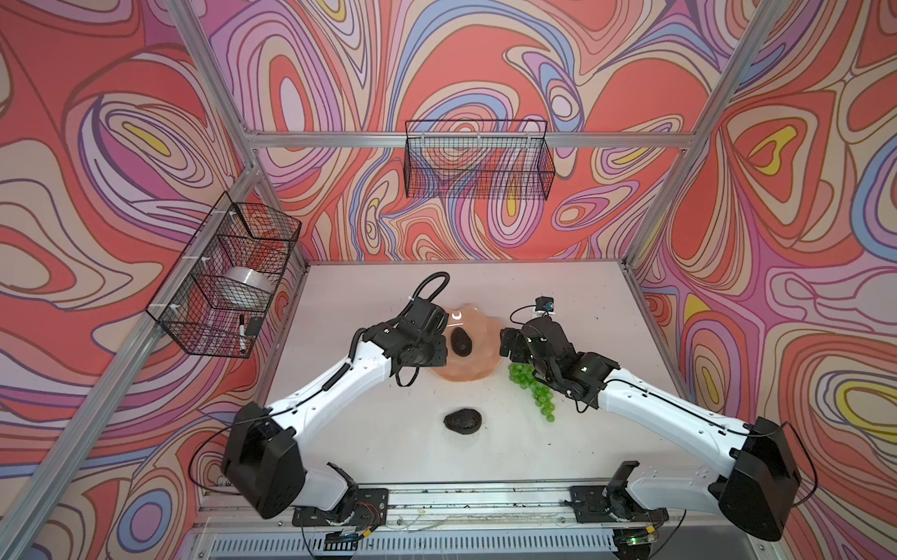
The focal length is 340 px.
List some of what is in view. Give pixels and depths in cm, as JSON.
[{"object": "black vent grille strip", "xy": [569, 542], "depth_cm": 71.6}]
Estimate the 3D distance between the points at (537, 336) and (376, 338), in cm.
27.7
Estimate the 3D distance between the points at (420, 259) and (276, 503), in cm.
93.8
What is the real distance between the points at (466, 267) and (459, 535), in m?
0.824
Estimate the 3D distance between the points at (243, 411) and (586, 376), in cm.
50.7
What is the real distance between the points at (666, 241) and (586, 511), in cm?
82.2
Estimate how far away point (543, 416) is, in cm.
87.6
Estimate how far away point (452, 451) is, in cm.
83.1
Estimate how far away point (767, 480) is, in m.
0.404
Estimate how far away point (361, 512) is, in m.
0.734
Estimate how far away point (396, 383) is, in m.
0.662
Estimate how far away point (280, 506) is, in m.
0.442
